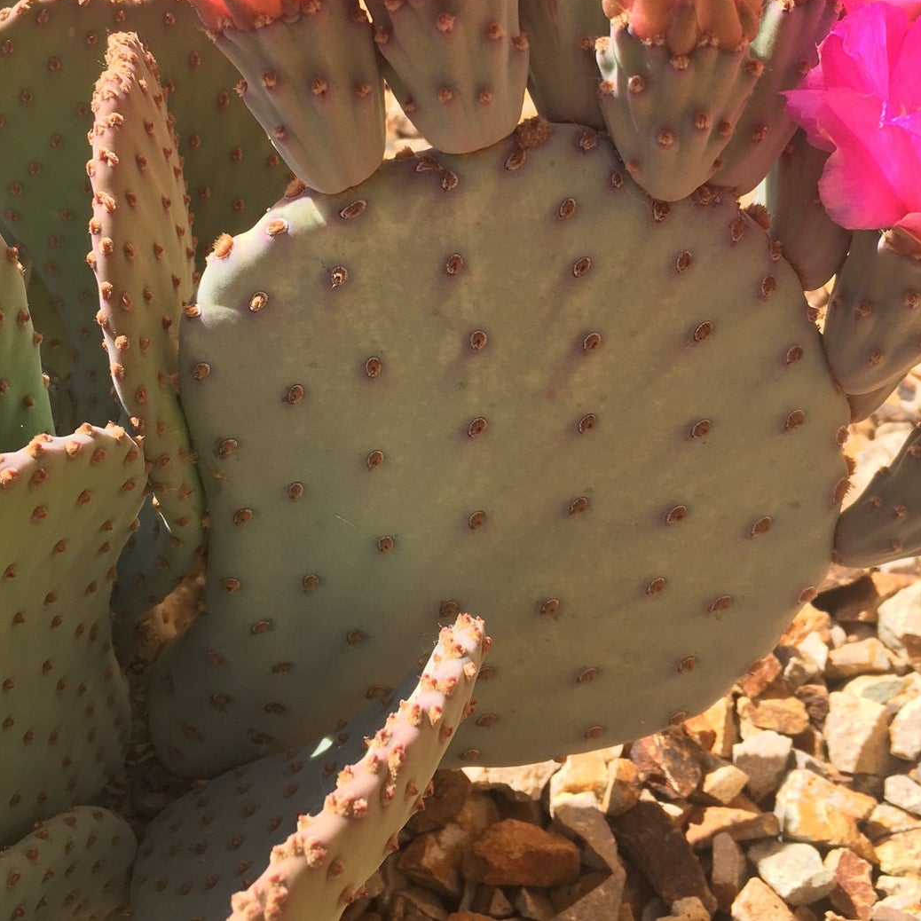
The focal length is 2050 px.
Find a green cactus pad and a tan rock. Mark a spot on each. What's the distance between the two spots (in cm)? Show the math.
Green cactus pad: pixel (496, 454), depth ≈ 46.5 cm
Tan rock: pixel (522, 856), depth ≈ 55.7 cm
Offset in the image plane ≈ 11.7 cm
Depth offset = 55.7 - 46.5 = 9.2 cm
Distance = √(offset in the image plane² + depth offset²) = √(11.7² + 9.2²) = 14.9 cm
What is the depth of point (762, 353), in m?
0.463
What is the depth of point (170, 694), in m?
0.524
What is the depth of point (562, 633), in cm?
49.1
